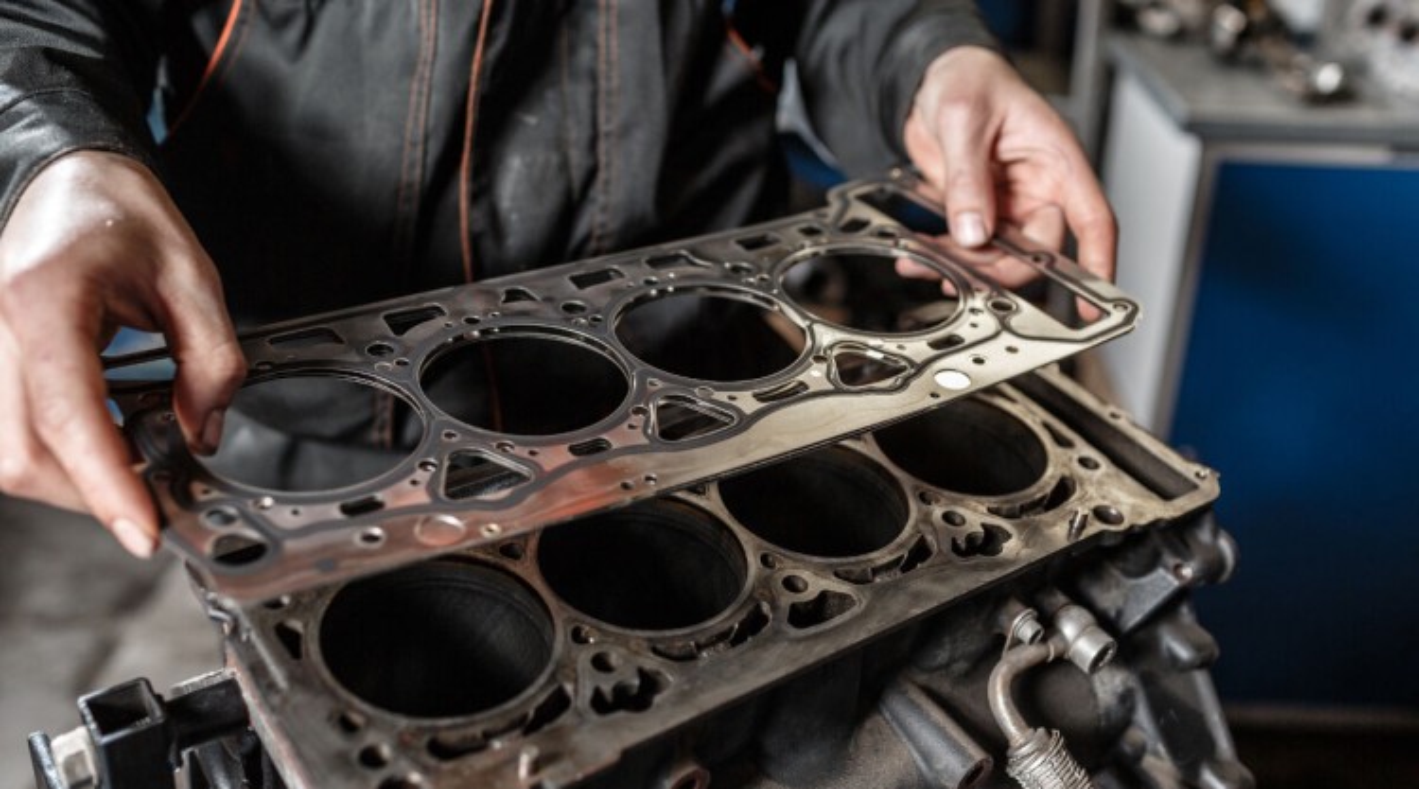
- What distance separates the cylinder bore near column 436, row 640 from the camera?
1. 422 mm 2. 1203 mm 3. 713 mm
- 3. 713 mm
